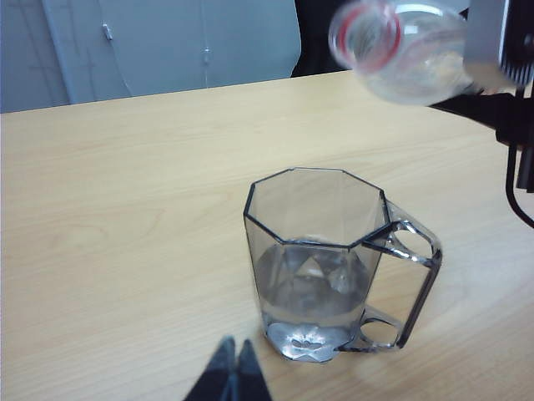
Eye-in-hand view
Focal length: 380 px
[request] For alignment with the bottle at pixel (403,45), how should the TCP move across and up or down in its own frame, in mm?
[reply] Move the gripper 73 mm right and 55 mm up.
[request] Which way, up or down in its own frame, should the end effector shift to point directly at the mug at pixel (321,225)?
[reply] For pointing at the mug at pixel (321,225), the required vertical shift in the end effector's frame is down.
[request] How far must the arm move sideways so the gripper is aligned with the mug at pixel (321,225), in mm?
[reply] I'd say 40 mm right.
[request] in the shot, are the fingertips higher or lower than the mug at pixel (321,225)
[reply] In the shot, the fingertips appear lower than the mug at pixel (321,225).
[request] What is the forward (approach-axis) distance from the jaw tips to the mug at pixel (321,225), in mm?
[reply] The mug at pixel (321,225) is 150 mm ahead.
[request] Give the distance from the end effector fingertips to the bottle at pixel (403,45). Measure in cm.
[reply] Something like 16.8 cm.
